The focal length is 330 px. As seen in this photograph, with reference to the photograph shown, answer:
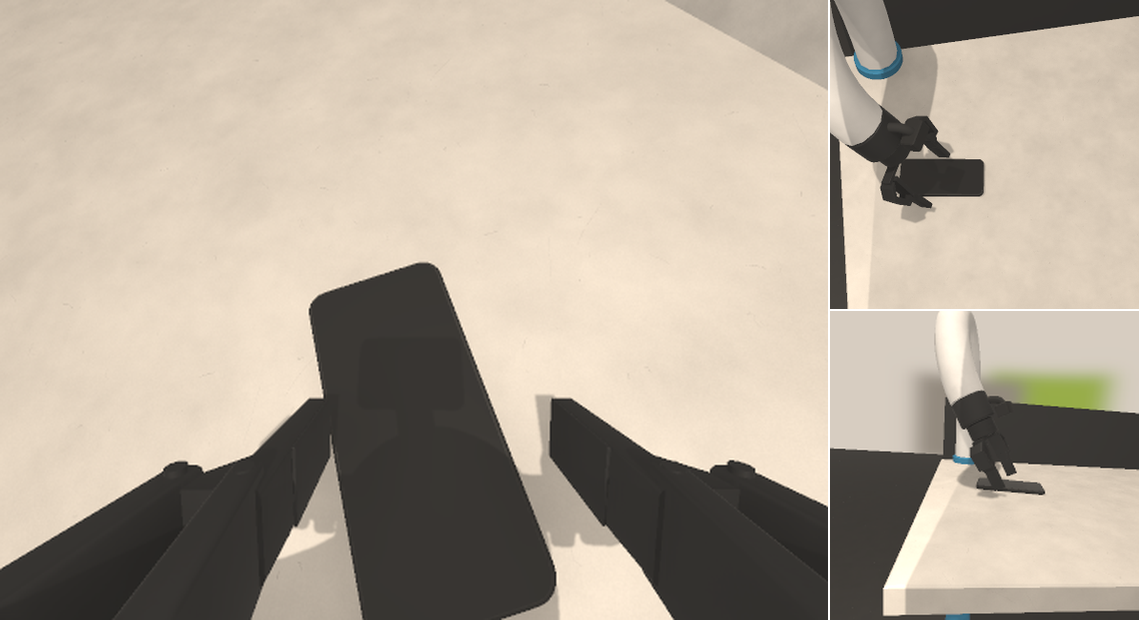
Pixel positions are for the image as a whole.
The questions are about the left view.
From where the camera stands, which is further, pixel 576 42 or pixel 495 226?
pixel 576 42

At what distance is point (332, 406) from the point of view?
14.1 centimetres

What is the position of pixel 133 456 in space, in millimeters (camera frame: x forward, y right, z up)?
(151, -128, -67)

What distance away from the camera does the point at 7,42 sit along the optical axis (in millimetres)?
336

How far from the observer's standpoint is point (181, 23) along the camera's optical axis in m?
0.310

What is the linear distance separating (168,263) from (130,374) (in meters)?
0.066

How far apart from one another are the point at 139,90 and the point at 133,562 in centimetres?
35.5

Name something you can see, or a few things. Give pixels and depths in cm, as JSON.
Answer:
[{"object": "phone", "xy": [422, 457], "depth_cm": 12.9}]

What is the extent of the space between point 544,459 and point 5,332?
0.964 feet

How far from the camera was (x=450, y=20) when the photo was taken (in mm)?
261

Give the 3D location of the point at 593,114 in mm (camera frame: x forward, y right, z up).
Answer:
(204, 110, 121)

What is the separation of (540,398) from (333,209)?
0.498 ft

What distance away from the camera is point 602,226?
17.1 centimetres

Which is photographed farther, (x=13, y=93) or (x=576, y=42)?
(x=13, y=93)

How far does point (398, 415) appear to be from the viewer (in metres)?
0.137

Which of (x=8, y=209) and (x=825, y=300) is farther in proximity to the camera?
(x=8, y=209)

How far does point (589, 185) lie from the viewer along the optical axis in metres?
0.182

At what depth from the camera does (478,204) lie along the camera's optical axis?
186 millimetres
